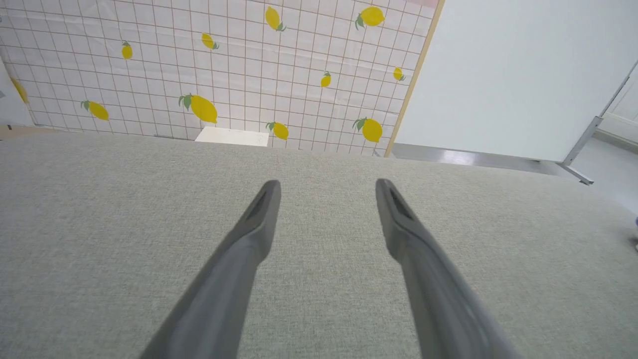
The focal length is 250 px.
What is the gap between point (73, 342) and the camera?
0.435 ft

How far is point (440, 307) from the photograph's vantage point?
6.0 centimetres

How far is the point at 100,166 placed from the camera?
10.58 inches

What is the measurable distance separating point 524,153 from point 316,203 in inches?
58.25

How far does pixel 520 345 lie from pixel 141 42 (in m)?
0.97

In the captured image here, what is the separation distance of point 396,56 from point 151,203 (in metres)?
0.78

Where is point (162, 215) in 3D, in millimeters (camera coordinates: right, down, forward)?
(-143, 41, 222)

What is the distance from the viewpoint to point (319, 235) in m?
0.23

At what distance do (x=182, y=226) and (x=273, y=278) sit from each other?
97 mm

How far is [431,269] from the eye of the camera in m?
0.07

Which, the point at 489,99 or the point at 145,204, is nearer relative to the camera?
the point at 145,204

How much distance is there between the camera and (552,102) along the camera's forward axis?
109.2 cm

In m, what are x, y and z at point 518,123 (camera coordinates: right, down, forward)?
(0.972, -0.224, 1.142)

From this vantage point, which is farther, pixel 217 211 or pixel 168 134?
pixel 168 134

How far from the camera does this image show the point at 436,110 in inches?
42.05

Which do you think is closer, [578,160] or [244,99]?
[244,99]

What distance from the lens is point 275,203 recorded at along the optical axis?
10.0cm
